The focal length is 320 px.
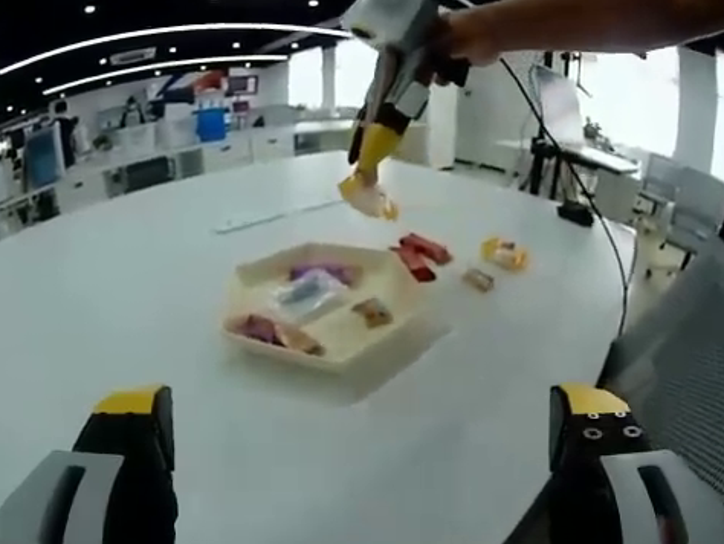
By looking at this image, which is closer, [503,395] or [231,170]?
[503,395]

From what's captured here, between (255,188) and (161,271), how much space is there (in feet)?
1.466

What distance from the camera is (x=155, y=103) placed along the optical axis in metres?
4.613

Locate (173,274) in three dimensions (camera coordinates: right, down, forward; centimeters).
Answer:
(-27.4, 0.7, 41.3)

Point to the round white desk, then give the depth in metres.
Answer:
(87, 294), 0.349 metres

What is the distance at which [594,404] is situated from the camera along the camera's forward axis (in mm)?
83

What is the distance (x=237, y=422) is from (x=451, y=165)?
16.135ft

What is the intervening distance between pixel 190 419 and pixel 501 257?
432 mm

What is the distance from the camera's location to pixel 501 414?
0.223 meters

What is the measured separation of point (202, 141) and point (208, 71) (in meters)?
4.459

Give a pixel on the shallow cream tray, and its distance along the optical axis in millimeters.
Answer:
[332, 340], 300 millimeters

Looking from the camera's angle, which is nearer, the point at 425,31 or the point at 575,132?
the point at 425,31

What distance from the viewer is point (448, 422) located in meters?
0.222

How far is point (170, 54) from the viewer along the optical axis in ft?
14.435

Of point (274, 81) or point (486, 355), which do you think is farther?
point (274, 81)

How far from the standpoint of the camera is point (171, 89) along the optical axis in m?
4.671

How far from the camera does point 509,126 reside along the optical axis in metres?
4.079

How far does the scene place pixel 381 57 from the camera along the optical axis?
26.9 centimetres

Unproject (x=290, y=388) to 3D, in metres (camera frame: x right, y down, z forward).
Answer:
(-0.058, 0.098, 0.252)
